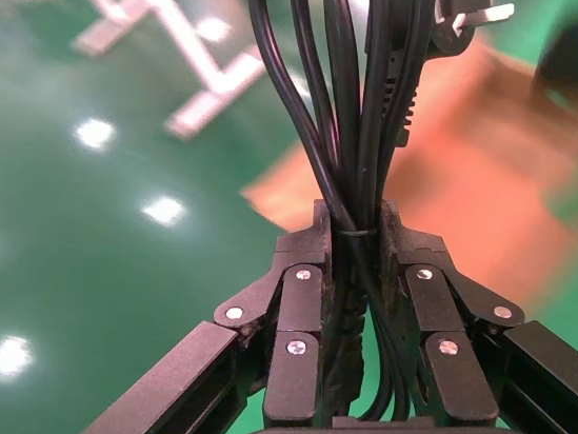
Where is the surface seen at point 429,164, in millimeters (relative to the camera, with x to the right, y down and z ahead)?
(155, -58, 495)

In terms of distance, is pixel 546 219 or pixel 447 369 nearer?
pixel 447 369

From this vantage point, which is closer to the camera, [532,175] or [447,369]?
[447,369]

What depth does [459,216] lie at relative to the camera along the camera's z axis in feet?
1.494

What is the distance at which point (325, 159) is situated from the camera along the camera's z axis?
14.6 cm

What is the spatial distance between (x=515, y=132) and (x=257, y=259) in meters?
0.318

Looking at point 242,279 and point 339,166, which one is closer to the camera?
point 339,166

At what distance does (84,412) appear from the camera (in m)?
0.540

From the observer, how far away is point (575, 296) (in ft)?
1.243

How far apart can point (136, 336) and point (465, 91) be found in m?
0.484

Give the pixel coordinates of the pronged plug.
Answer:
[472,1]

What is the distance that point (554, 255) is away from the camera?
402 millimetres

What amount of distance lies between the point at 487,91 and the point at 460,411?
506mm

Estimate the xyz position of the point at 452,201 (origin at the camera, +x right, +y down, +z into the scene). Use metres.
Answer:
(0.172, -0.016, 0.467)

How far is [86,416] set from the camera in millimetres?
536

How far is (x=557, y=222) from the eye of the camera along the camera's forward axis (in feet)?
1.356

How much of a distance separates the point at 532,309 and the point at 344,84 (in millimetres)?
343

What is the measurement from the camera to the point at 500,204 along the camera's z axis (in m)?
0.444

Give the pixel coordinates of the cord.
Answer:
(372, 116)
